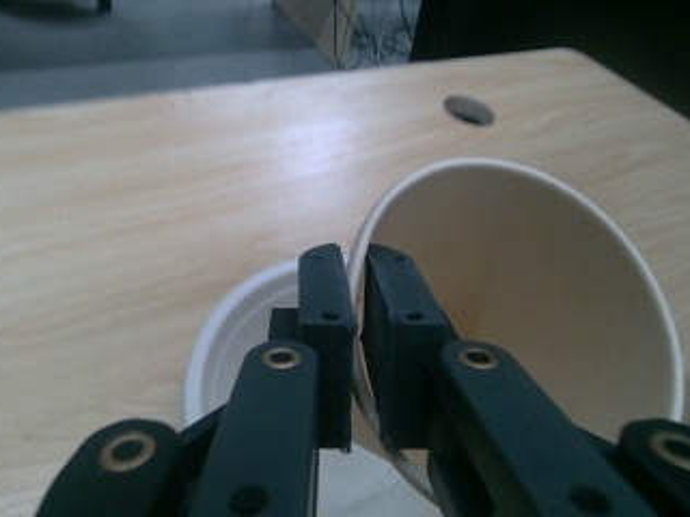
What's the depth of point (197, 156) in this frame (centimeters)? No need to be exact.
32 centimeters.
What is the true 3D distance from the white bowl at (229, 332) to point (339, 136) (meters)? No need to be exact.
0.23 meters.
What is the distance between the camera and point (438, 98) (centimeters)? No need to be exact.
45 centimeters.
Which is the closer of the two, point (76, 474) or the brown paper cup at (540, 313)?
Point (76, 474).
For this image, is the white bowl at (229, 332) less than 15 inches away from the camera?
Yes.
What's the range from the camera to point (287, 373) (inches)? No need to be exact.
3 inches.
